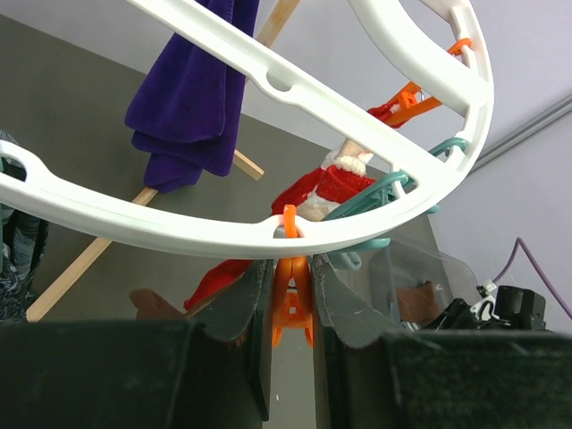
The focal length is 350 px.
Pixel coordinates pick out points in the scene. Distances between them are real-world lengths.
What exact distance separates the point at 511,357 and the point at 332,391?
0.035 metres

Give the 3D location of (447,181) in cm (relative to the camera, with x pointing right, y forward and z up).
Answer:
(7.0, 15.6, 1.5)

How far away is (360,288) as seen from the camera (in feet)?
2.429

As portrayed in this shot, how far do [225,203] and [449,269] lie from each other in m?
0.630

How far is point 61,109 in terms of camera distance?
0.551 metres

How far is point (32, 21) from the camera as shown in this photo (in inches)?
23.50

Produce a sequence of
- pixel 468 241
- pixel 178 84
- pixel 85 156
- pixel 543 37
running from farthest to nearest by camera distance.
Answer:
1. pixel 468 241
2. pixel 543 37
3. pixel 85 156
4. pixel 178 84

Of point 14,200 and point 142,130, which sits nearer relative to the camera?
point 14,200

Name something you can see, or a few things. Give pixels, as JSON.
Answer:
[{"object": "hanger", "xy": [180, 228]}]

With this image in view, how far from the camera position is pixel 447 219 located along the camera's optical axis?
1.060 metres

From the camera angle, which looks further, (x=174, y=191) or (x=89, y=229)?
(x=174, y=191)

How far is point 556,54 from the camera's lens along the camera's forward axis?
0.733 metres

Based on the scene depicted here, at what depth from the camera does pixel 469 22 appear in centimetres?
22.4

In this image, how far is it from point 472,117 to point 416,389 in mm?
192

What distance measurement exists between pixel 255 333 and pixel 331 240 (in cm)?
5.1

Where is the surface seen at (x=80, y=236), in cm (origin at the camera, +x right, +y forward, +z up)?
(-28.5, 47.0, -2.9)

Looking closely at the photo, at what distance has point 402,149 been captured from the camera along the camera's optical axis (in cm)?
15.1

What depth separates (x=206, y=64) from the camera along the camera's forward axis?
1.120ft
